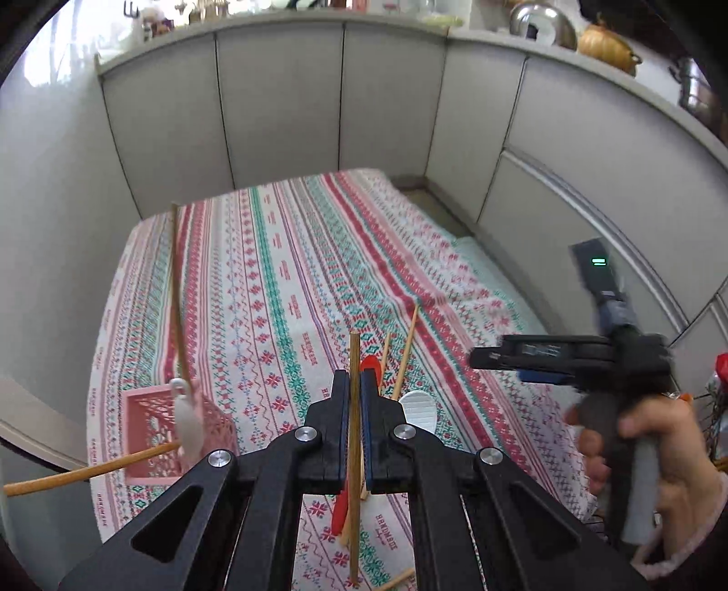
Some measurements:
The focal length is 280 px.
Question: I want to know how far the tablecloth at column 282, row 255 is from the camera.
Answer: Around 41.9 cm.

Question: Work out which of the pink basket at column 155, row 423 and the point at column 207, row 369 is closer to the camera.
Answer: The pink basket at column 155, row 423 is the nearer one.

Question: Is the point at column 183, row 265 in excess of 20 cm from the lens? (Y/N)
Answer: Y

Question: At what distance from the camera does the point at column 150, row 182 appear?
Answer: Somewhere near 72.6 cm.

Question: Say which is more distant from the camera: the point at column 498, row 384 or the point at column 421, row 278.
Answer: Looks like the point at column 421, row 278.

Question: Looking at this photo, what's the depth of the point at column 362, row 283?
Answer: Estimated at 38.9 cm.

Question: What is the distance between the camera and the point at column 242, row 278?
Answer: Roughly 38.4 cm.

